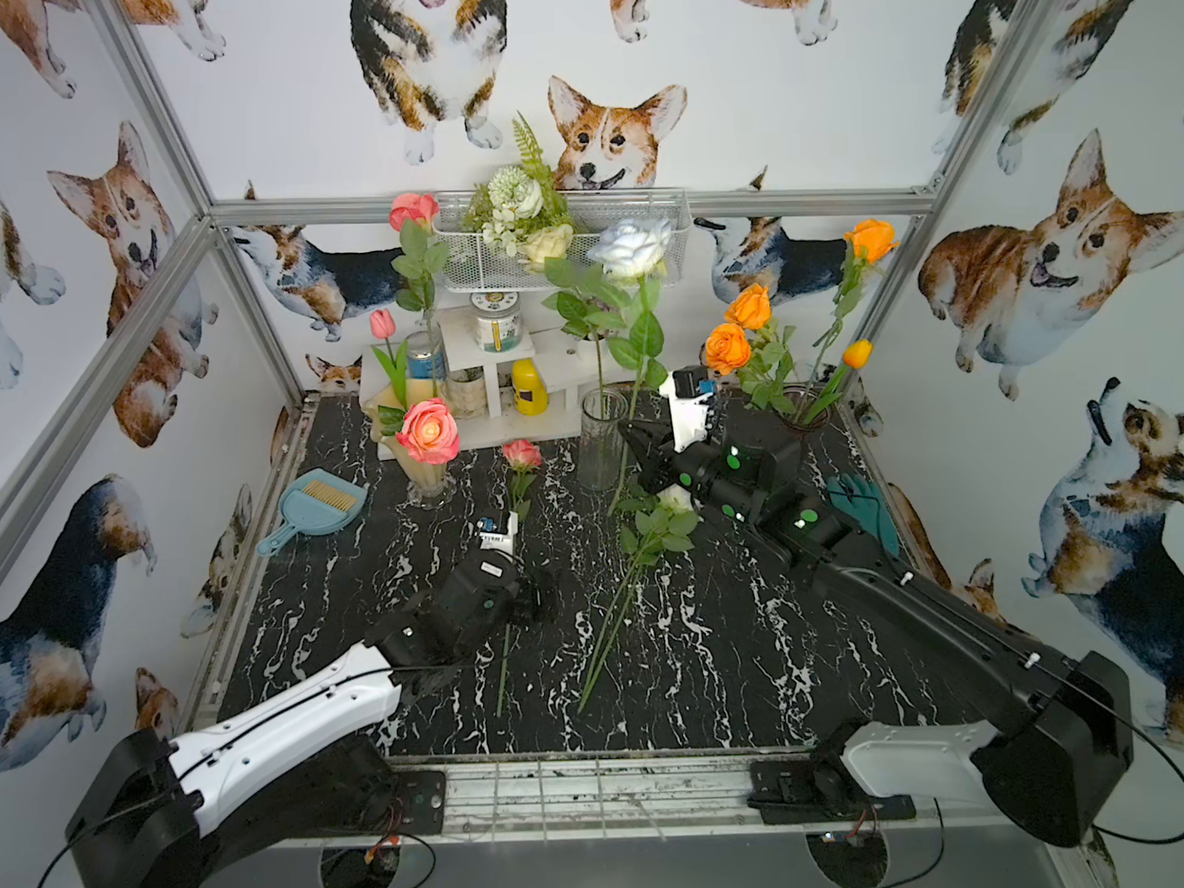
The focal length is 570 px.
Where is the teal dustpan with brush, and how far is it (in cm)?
(321, 500), 105.1 cm
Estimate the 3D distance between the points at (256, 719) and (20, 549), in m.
0.318
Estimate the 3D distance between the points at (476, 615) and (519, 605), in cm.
12.1
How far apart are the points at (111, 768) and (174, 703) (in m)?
0.514
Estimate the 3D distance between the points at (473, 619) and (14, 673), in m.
0.474
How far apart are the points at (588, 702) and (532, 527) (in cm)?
30.8
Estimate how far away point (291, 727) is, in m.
0.476
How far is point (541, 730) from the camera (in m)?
0.814
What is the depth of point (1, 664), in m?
0.580
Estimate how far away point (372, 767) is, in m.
0.663
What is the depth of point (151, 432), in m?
0.811
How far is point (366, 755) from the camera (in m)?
0.673
